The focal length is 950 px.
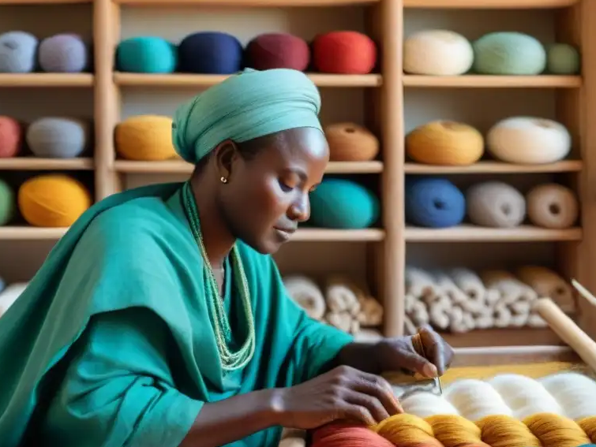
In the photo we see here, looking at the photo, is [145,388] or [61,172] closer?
[145,388]

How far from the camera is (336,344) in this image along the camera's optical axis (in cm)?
187

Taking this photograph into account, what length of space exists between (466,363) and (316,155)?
1.67ft

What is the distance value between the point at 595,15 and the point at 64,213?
1.97 meters

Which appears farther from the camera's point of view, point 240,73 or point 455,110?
point 455,110

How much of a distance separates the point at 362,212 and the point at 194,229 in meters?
1.62

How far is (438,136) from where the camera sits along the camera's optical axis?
3.31m

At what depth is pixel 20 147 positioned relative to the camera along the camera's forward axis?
3.42m

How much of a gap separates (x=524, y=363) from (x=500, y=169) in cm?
162

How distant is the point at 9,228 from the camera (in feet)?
10.9

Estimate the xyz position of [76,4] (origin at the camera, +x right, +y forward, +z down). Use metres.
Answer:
(-0.84, 3.61, -0.83)

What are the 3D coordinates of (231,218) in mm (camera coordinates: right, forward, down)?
(-118, 1689, -8)

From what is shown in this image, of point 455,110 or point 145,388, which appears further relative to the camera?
point 455,110

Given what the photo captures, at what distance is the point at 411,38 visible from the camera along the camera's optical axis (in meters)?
3.35

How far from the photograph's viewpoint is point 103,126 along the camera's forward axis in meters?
3.30

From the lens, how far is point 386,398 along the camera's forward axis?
1.46m

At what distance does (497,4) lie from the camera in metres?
3.37

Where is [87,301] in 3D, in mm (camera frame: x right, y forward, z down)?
(-333, 1496, 123)

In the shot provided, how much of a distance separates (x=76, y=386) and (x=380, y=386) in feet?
1.54

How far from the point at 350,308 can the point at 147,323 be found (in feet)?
5.99

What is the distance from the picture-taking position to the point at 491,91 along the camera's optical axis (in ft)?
12.2
